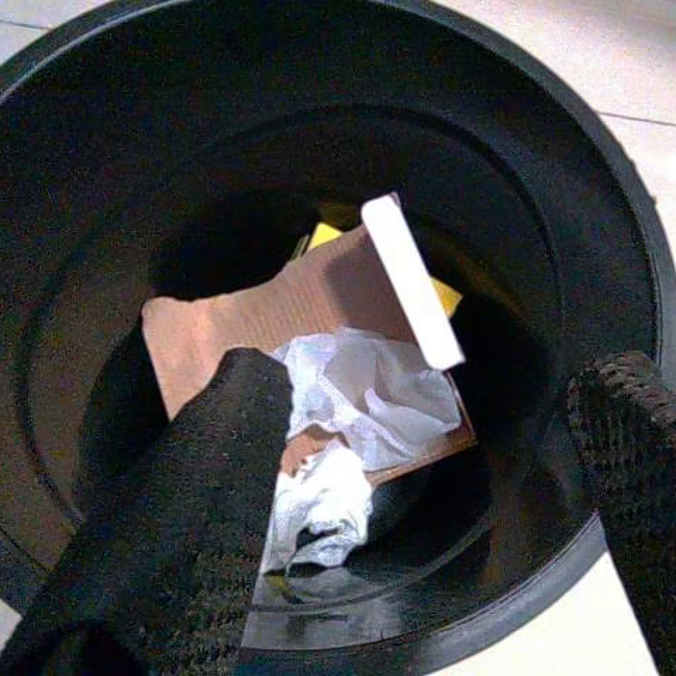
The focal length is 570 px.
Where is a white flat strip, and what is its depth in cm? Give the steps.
Pixel: (413, 280)
Opposite edges: (375, 199), (448, 367)
Apparent span = sqrt((448 - 375)**2 + (367 - 199)**2) = 183 px
True span ~ 8.9 cm
Depth = focal length * true span / apparent span = 570 * 8.9 / 183 = 27.7 cm
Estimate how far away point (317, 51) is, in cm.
23.2
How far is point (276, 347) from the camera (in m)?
0.32
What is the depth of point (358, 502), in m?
0.30
